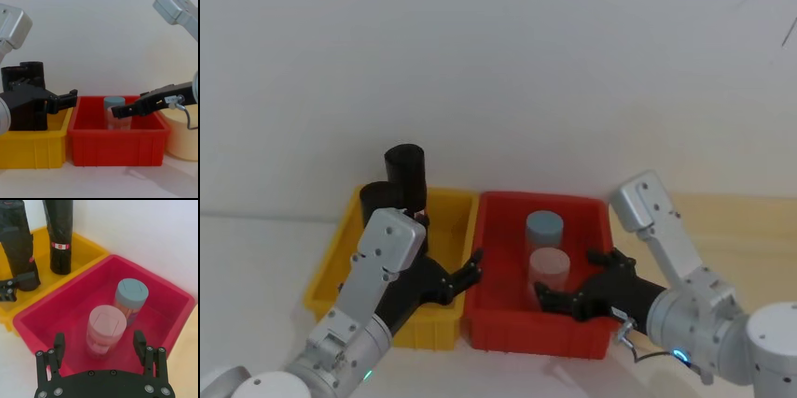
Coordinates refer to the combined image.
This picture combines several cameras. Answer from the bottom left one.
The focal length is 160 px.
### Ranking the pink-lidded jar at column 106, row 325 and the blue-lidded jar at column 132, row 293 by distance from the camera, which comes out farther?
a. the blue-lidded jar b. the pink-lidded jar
a. the blue-lidded jar

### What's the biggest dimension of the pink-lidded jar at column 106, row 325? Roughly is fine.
3 inches

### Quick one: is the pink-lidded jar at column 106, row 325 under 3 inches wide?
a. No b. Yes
b. Yes

